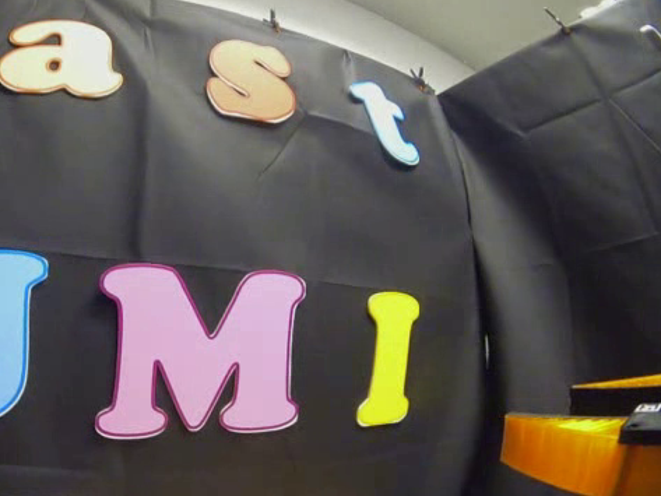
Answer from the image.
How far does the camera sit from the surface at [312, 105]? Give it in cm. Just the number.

92.5

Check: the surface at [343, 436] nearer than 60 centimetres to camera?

No.

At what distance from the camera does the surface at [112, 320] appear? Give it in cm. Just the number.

59.4

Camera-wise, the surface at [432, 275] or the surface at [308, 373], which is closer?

surface at [308, 373]

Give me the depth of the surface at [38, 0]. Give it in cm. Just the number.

63.1

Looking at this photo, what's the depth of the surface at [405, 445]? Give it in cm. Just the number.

92.0

